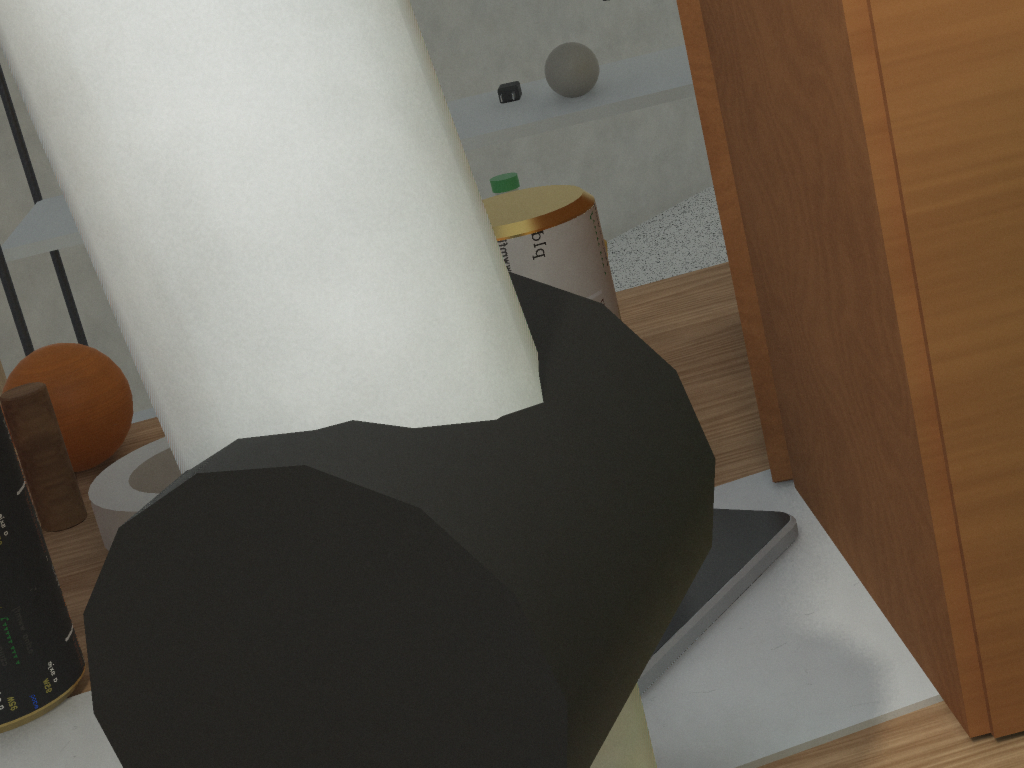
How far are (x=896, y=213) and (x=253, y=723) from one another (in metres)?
0.223

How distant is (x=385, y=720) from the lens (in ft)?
1.226

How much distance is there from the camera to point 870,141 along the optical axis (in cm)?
49.6

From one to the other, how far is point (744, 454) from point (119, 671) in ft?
1.471

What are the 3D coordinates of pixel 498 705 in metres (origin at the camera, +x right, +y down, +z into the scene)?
(-0.003, 0.061, 0.363)

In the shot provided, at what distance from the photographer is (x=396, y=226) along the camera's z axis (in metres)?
0.375

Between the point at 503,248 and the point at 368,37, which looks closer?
the point at 368,37

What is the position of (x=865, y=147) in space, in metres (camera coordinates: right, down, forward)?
(0.092, -0.062, 0.499)

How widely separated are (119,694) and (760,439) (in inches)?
18.17

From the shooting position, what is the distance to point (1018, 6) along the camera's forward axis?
486mm

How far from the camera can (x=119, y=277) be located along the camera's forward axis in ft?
1.257

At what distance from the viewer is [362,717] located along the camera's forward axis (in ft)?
1.231

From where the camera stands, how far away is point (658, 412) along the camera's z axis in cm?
43.5

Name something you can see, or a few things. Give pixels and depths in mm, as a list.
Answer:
- ball [81,398]: 955 mm

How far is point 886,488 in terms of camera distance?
0.579m

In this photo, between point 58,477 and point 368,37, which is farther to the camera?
point 58,477

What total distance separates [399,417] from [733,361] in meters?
0.556

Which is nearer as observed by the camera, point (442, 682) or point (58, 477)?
point (442, 682)
